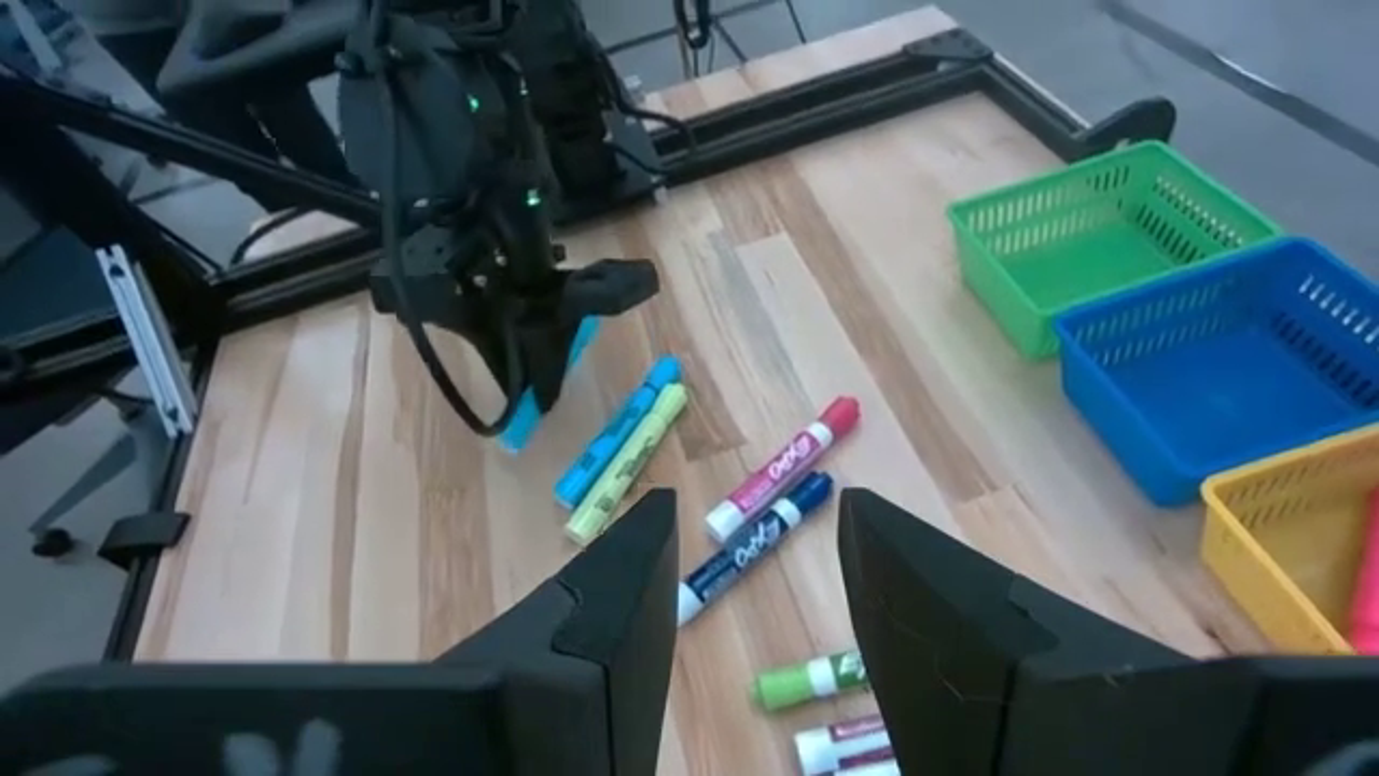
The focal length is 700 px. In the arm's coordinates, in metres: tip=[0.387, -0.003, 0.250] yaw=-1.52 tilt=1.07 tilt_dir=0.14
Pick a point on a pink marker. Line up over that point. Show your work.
Pink marker: pixel (768, 483)
Where the gripper would land: below the image
Gap right in the image: about -0.008 m
Gap up in the image: about 0.163 m
Image right, in the arm's axes = (cos(yaw), sin(yaw)) = (cos(-1.52), sin(-1.52)) = (0.051, -0.999)
Image up, in the arm's axes = (-sin(yaw), cos(yaw)) = (0.999, 0.051)
Move = gap right * image right + gap up * image up = -0.008 * (0.051, -0.999) + 0.163 * (0.999, 0.051) = (0.162, 0.016) m
Goal = tip + move = (0.387, -0.003) + (0.162, 0.016) = (0.549, 0.013) m
Distance to move = sqrt(0.162^2 + 0.016^2) = 0.163 m
Lined up before moving (within 0.02 m)? 0.163 >= 0.02, so no
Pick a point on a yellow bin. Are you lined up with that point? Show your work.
Yellow bin: pixel (1285, 503)
Where the gripper would land: below the image
Gap right in the image: about 0.237 m
Gap up in the image: about 0.117 m
Image right, in the arm's axes = (cos(yaw), sin(yaw)) = (cos(-1.52), sin(-1.52)) = (0.051, -0.999)
Image up, in the arm's axes = (-sin(yaw), cos(yaw)) = (0.999, 0.051)
Move = gap right * image right + gap up * image up = 0.237 * (0.051, -0.999) + 0.117 * (0.999, 0.051) = (0.129, -0.231) m
Goal = tip + move = (0.387, -0.003) + (0.129, -0.231) = (0.516, -0.234) m
Distance to move = sqrt(0.129^2 + (-0.231)^2) = 0.265 m
Lined up (within 0.02 m)? 0.265 >= 0.02, so no
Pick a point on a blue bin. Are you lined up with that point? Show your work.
Blue bin: pixel (1222, 356)
Where the gripper would land: below the image
Gap right in the image: about 0.266 m
Gap up in the image: about 0.225 m
Image right, in the arm's axes = (cos(yaw), sin(yaw)) = (cos(-1.52), sin(-1.52)) = (0.051, -0.999)
Image up, in the arm's axes = (-sin(yaw), cos(yaw)) = (0.999, 0.051)
Move = gap right * image right + gap up * image up = 0.266 * (0.051, -0.999) + 0.225 * (0.999, 0.051) = (0.238, -0.254) m
Goal = tip + move = (0.387, -0.003) + (0.238, -0.254) = (0.625, -0.257) m
Distance to move = sqrt(0.238^2 + (-0.254)^2) = 0.348 m
Lined up (within 0.02 m)? 0.348 >= 0.02, so no
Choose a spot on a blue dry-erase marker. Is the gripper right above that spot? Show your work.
Blue dry-erase marker: pixel (572, 488)
Where the gripper would land: below the image
Gap right in the image: about -0.126 m
Gap up in the image: about 0.174 m
Image right, in the arm's axes = (cos(yaw), sin(yaw)) = (cos(-1.52), sin(-1.52)) = (0.051, -0.999)
Image up, in the arm's axes = (-sin(yaw), cos(yaw)) = (0.999, 0.051)
Move = gap right * image right + gap up * image up = -0.126 * (0.051, -0.999) + 0.174 * (0.999, 0.051) = (0.167, 0.135) m
Goal = tip + move = (0.387, -0.003) + (0.167, 0.135) = (0.554, 0.132) m
Distance to move = sqrt(0.167^2 + 0.135^2) = 0.215 m
Lined up (within 0.02 m)? 0.215 >= 0.02, so no
